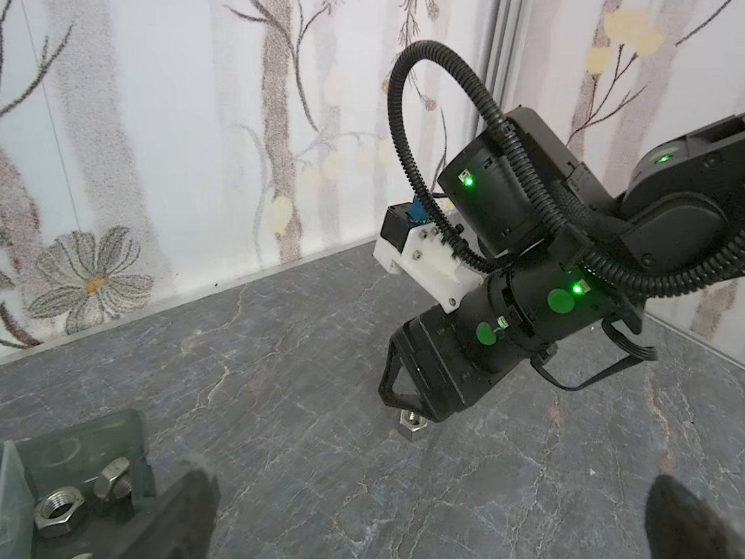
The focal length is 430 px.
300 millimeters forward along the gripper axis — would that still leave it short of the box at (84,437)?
no
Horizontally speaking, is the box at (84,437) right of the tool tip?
no
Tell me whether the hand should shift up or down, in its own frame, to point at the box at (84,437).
down
